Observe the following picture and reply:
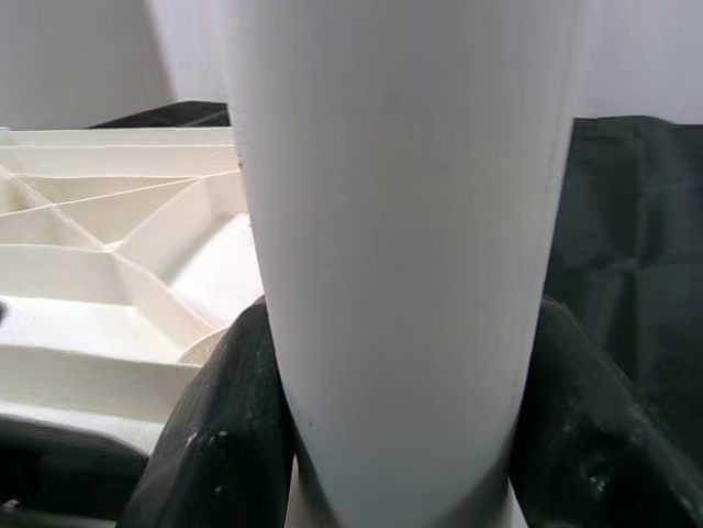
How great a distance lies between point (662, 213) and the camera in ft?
0.886

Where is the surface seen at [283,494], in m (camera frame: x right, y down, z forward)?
(-0.010, 0.033, 0.062)

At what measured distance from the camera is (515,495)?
0.064 m

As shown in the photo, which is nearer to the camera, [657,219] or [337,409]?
[337,409]

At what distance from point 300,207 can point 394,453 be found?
0.113 feet

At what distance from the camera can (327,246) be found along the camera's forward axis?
5.2cm

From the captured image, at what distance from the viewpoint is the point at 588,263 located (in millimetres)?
226

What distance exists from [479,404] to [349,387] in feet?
0.055

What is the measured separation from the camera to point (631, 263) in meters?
0.224

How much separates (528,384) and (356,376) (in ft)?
0.084

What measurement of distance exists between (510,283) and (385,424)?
0.024 m

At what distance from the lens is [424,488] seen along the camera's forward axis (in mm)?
60

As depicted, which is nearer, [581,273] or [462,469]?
[462,469]

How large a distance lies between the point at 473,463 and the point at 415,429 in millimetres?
11

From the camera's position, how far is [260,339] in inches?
2.58

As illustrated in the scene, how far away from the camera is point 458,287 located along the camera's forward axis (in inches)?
2.04

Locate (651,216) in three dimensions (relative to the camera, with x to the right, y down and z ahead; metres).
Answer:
(0.181, -0.026, 0.268)

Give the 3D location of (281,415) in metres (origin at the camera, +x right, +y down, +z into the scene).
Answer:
(-0.010, 0.021, 0.061)

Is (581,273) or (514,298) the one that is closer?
(514,298)

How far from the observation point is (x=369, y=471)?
60 mm
